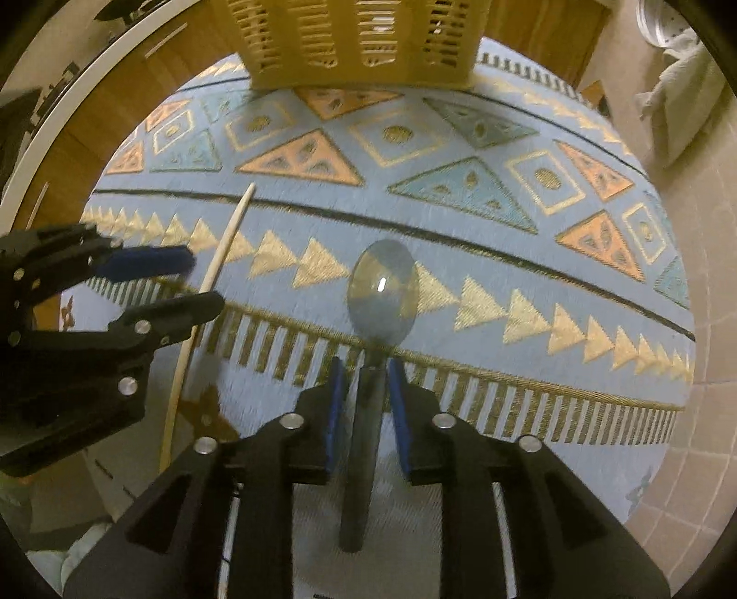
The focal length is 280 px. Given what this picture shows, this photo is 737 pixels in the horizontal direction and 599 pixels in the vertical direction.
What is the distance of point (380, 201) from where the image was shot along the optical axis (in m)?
0.15

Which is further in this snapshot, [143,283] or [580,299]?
[143,283]

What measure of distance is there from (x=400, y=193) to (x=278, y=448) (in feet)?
0.44

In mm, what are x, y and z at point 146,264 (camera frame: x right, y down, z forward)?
(-119, -19, 118)

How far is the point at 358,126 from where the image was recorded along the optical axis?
0.527 feet

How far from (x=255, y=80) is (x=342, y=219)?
0.16 m

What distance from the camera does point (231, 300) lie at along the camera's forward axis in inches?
5.62

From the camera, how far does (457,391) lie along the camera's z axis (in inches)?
4.99

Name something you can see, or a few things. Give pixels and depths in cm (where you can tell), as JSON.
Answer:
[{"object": "grey cloth", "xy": [681, 92]}, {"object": "grey spoon", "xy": [383, 295], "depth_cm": 13.8}, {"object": "mat", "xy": [476, 253], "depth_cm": 13.9}]

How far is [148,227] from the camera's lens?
0.523 ft

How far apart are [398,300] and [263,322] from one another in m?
0.07

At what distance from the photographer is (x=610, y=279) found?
0.429 feet

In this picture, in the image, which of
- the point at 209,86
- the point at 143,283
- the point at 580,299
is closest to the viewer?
the point at 580,299

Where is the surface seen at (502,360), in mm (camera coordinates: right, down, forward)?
(67, 30, 128)

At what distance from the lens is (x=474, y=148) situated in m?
0.15

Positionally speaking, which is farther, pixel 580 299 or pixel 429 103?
pixel 429 103

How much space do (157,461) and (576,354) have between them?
0.27 m

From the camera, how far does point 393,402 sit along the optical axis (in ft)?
0.32
